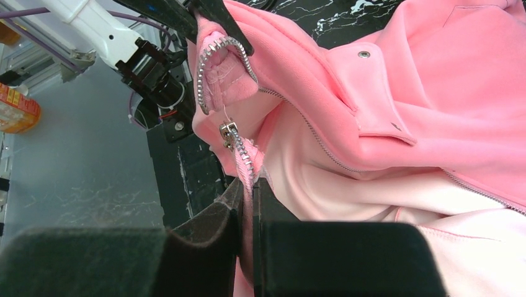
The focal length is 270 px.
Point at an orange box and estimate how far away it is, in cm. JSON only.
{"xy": [15, 104], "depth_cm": 63.9}
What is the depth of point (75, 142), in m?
0.613
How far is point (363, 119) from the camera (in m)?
0.250
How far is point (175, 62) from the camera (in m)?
0.589
